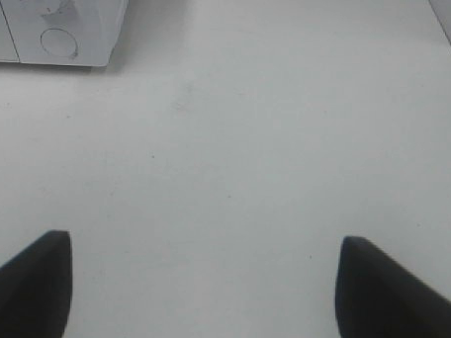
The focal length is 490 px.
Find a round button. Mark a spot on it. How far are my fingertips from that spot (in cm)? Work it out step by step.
Where the fingertips would meet: pixel (211, 268), depth ≈ 12.0 cm
Round button: pixel (58, 43), depth ≈ 50.2 cm
Forward = object depth - fingertip depth = 50.2 - 12.0 = 38.2 cm
Right of the fingertips ≈ -15.3 cm
Down from the fingertips ≈ -12.9 cm
Total distance = sqrt(forward^2 + right^2 + down^2) = sqrt(38.2^2 + (-15.3)^2 + (-12.9)^2) = 43.1 cm
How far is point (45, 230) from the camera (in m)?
0.399
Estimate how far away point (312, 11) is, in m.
0.623
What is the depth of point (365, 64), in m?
0.552
